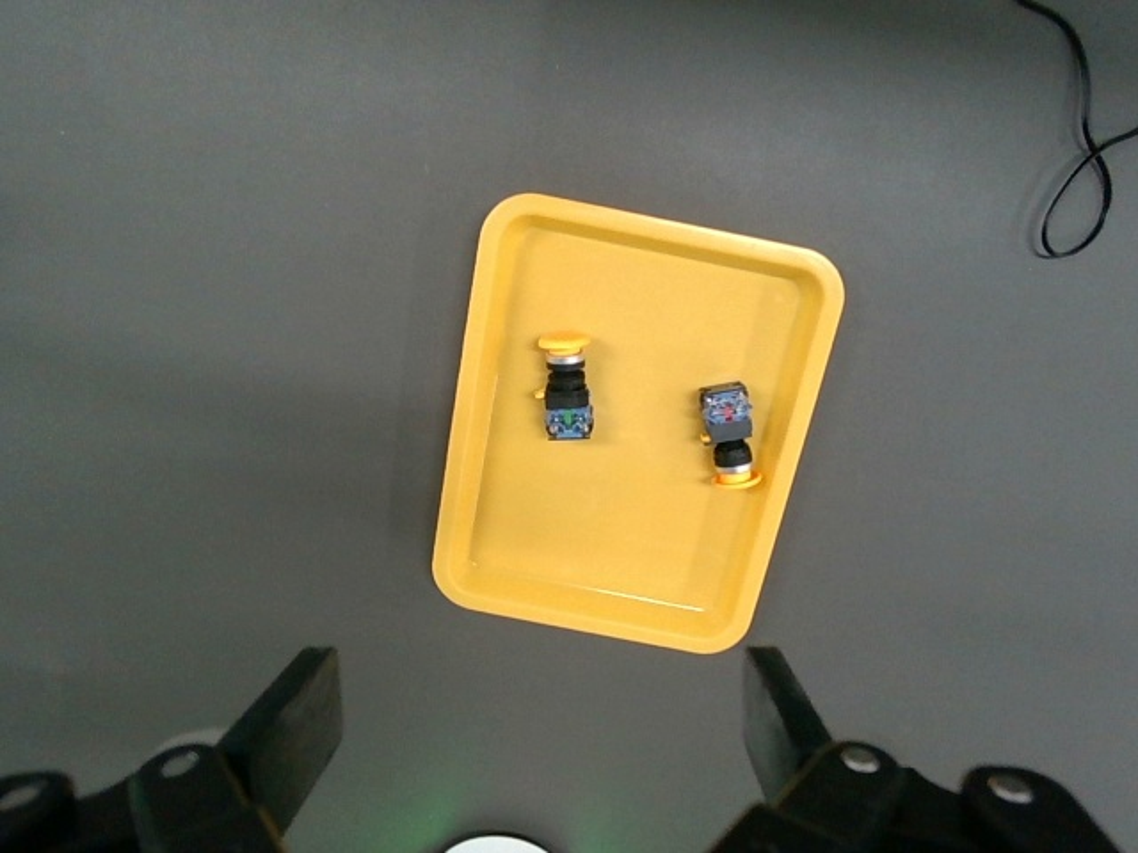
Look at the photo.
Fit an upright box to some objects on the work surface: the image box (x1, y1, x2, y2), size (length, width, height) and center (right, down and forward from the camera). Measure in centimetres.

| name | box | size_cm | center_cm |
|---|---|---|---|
| yellow plastic tray | [434, 194, 843, 652] | [33.0, 26.3, 3.2] | [4.4, 1.1, 53.7] |

